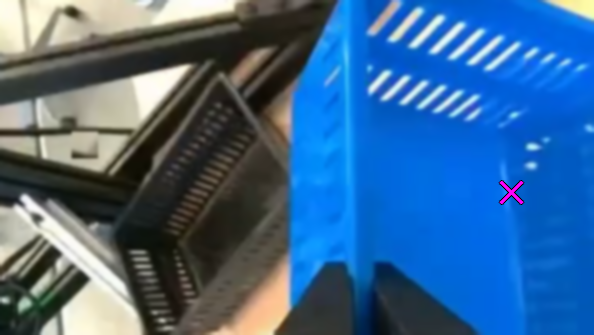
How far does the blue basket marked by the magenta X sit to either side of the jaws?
Right 0.061 m.
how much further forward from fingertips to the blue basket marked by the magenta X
0.080 m.
